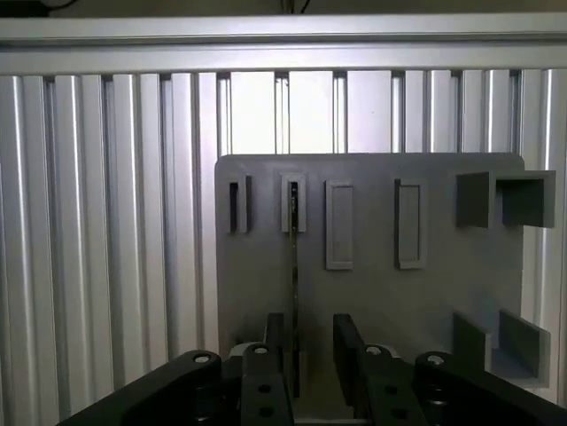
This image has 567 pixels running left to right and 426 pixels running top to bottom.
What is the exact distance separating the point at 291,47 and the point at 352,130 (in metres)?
0.072

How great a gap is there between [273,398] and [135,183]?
0.653 ft

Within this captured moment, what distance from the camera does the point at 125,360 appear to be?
245mm

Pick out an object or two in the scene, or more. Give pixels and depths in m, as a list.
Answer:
- table [106, 232]: 0.241 m
- grey holder [382, 301]: 0.235 m

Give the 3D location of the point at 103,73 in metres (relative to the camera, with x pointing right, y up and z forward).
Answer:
(-0.123, 0.098, 0.236)

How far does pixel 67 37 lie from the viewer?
9.20 inches

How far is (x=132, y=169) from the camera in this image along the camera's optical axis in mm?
239

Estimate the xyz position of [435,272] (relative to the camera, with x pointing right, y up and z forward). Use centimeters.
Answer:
(10.3, -3.7, 23.4)

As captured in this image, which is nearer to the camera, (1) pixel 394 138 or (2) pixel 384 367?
(2) pixel 384 367

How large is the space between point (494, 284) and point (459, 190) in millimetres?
70

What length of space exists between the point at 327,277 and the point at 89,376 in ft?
0.601

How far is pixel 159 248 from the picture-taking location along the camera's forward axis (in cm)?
24.1

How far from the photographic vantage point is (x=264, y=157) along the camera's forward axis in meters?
0.233

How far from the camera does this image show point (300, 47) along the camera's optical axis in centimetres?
24.0

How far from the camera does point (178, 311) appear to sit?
0.245m

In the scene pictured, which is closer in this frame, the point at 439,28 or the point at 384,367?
the point at 384,367

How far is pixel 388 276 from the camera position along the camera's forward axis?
23.4 centimetres
